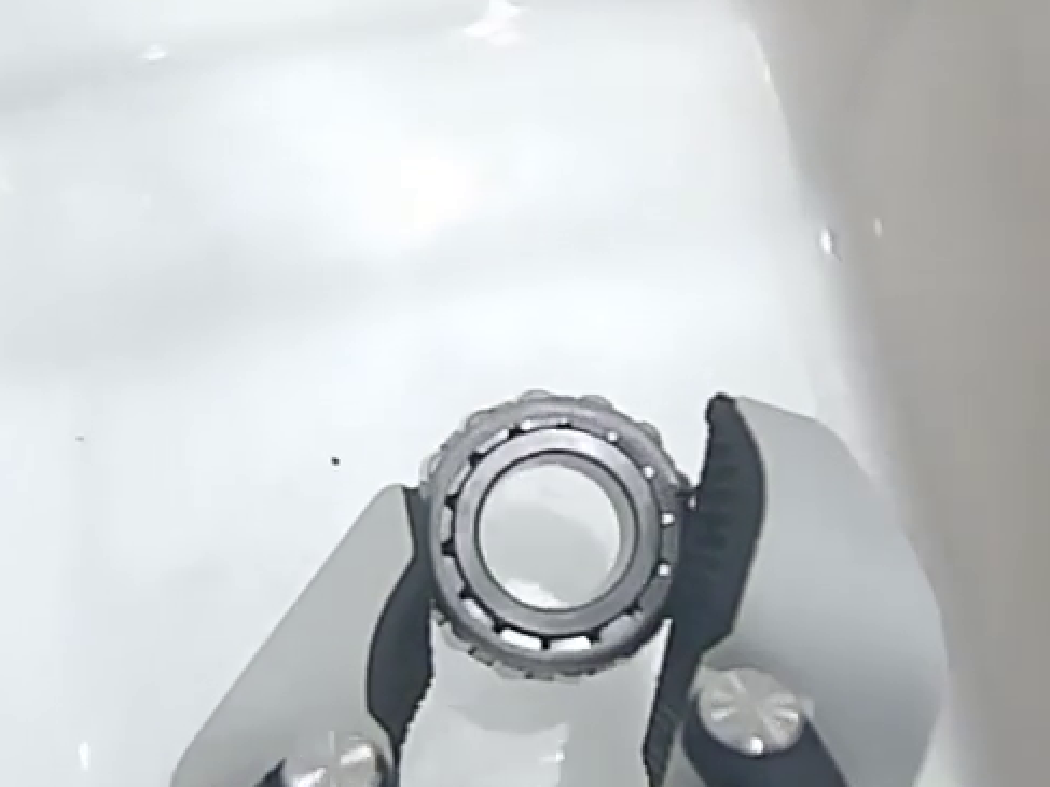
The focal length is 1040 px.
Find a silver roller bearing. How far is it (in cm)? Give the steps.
Position in the image: (619, 591)
Edges: (551, 395), (551, 678)
Size in pixels = 678 - 395 = 283 px
Real size ≈ 3.4 cm
Distance = focal length · real size / size in pixels = 1040 · 3.4 / 283 = 12.5 cm
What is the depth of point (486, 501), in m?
0.122
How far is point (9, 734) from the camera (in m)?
0.168
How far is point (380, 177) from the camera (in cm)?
19.6
